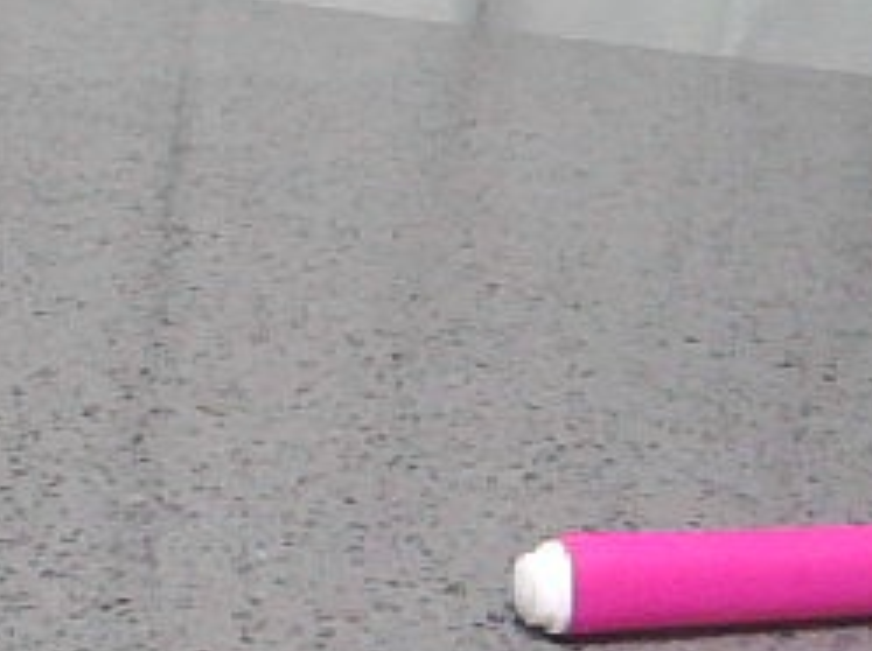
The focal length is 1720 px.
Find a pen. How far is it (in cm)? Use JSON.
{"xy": [723, 575], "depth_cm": 27.8}
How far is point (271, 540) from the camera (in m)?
0.294
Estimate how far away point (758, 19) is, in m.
0.619
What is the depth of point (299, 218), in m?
0.434
